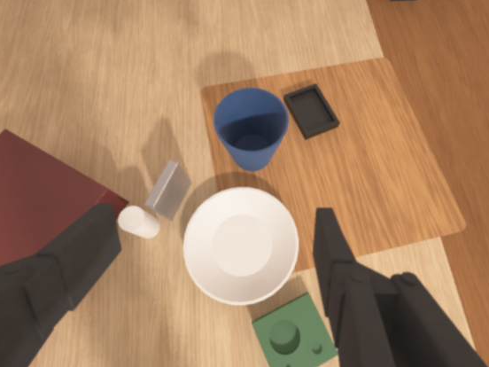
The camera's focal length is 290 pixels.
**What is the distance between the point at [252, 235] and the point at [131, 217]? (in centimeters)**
15

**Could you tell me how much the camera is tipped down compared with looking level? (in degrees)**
72

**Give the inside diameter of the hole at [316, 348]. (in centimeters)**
1

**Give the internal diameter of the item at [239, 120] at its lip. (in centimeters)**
8

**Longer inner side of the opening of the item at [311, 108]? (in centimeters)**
7

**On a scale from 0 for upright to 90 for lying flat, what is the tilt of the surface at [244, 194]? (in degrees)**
50

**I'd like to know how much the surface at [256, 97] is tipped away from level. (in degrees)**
82

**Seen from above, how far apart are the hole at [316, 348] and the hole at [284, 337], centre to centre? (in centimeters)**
4

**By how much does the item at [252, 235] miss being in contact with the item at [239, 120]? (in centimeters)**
3

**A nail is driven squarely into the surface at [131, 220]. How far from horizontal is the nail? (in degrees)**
90

